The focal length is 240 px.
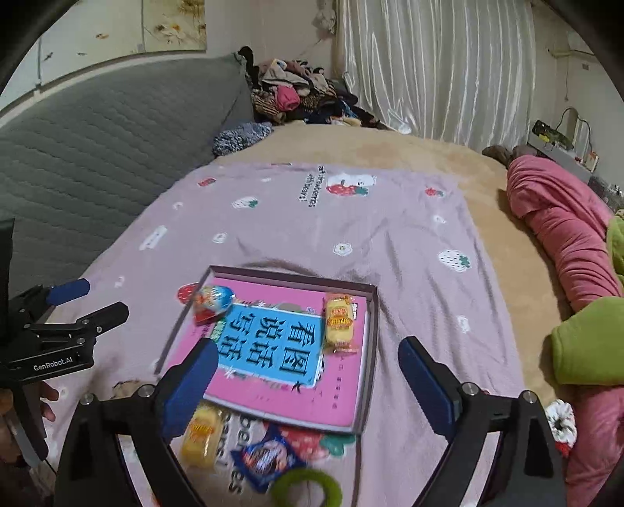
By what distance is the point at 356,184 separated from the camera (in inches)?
25.82

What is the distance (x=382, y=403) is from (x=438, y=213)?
0.48 m

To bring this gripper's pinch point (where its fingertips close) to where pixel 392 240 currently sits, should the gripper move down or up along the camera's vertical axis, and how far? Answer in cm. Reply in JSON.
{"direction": "up", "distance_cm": 10.3}

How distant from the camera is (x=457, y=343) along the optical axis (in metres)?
0.31

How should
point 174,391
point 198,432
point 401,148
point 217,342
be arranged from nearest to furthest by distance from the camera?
1. point 174,391
2. point 198,432
3. point 217,342
4. point 401,148

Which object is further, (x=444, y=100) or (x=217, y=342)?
(x=444, y=100)

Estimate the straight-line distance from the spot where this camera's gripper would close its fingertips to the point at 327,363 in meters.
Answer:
0.21

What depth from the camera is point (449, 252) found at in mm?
445

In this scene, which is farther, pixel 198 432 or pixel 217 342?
pixel 217 342

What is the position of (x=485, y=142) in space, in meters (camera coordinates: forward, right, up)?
(1.750, 1.877, 1.395)

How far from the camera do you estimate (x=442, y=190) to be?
0.63 m

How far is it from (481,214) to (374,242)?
40.7cm

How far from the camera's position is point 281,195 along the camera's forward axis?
0.62 meters

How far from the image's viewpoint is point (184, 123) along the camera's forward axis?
31.83 inches

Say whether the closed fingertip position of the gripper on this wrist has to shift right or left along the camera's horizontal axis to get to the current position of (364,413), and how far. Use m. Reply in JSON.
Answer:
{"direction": "right", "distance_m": 0.065}

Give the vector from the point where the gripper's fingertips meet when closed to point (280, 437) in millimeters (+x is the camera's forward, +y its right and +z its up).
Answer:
(109, -36, -161)

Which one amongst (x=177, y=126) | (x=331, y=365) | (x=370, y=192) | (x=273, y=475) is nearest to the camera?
(x=273, y=475)

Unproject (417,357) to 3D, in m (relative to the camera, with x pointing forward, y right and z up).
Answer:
(0.096, 0.049, -0.038)

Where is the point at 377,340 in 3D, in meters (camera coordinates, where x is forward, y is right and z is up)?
(0.308, 0.092, -0.091)

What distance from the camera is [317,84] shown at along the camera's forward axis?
1.41 metres

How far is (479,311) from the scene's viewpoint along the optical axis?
1.131 ft

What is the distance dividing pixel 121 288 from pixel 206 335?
27.1 centimetres

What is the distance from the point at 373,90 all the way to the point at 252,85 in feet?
3.62

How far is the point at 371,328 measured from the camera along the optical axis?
34.2cm

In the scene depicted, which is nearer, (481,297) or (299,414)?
(299,414)

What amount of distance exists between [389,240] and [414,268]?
8.3 centimetres

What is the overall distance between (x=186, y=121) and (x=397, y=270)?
1.07 metres
